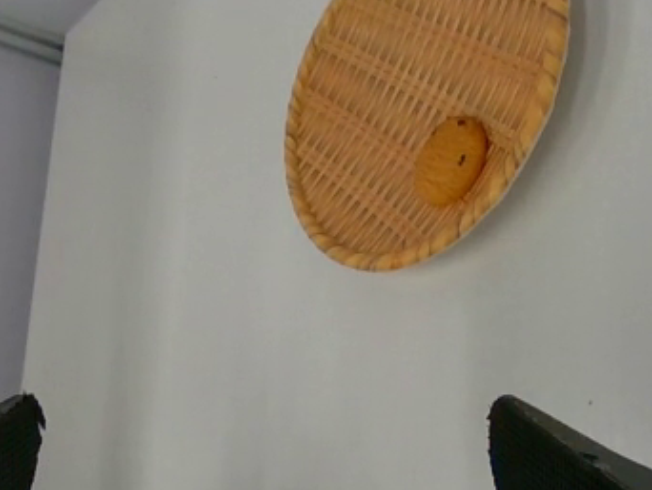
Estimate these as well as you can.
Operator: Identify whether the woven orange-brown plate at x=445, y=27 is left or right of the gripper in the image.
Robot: right
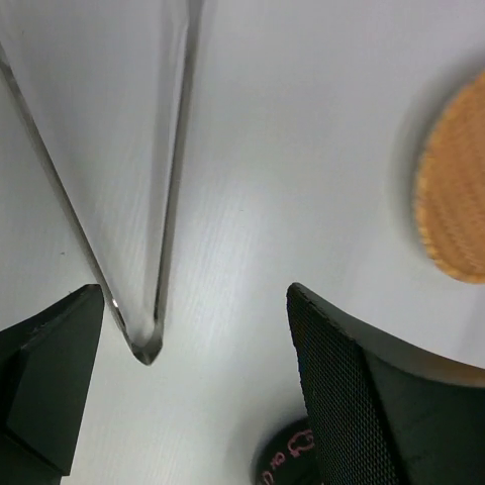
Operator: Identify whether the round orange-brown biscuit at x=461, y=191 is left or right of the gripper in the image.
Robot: right
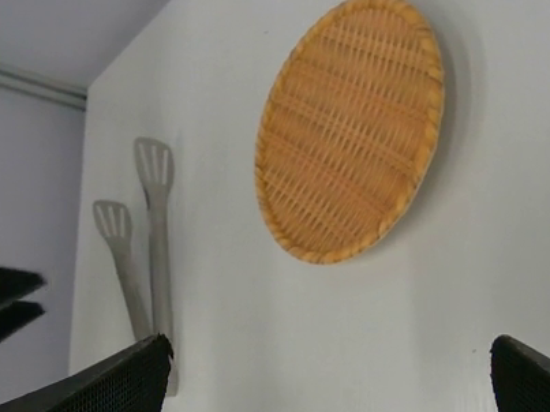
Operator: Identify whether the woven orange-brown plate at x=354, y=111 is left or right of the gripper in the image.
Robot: right
